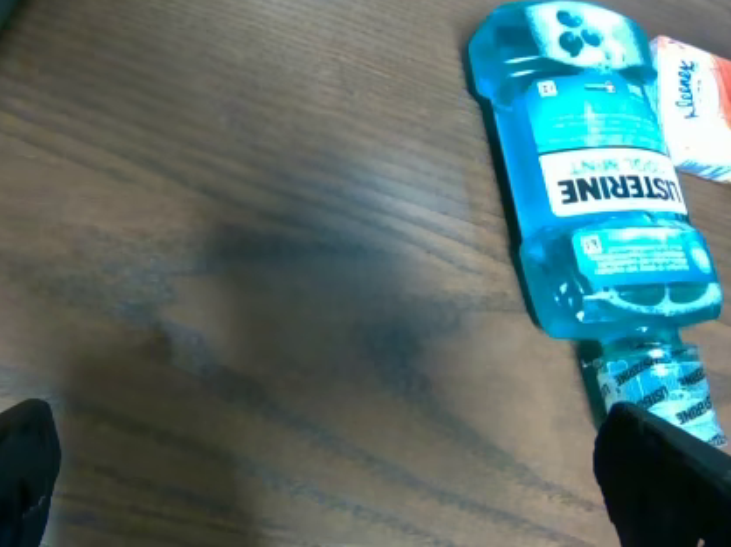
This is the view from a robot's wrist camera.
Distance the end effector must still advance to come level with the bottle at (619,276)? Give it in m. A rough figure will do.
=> 0.09 m
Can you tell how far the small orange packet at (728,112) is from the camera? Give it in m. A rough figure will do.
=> 0.24 m
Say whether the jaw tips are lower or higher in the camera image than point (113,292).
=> lower
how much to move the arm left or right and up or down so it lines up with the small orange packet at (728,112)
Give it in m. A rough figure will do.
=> 0.17 m right, 0.01 m up
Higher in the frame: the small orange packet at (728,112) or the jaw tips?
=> the small orange packet at (728,112)
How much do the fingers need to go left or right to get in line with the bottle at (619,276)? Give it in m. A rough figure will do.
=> 0.10 m right
